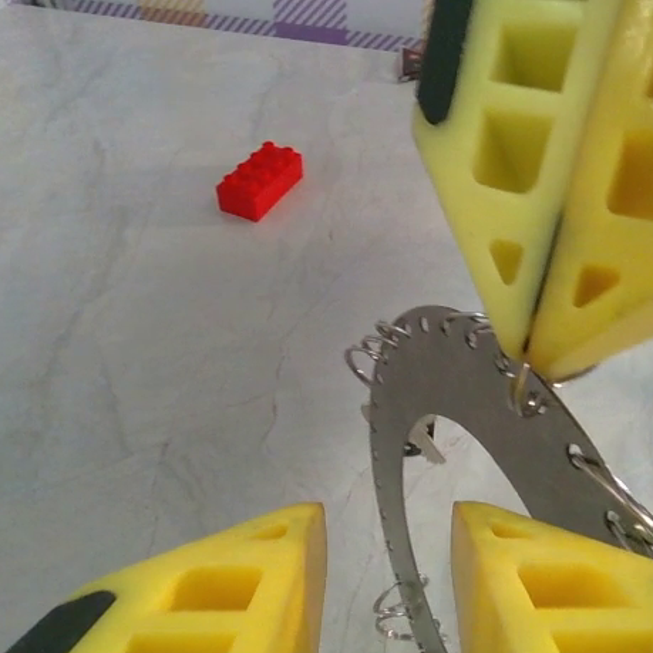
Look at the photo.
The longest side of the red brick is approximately 0.07 m.
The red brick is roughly 0.04 m across.
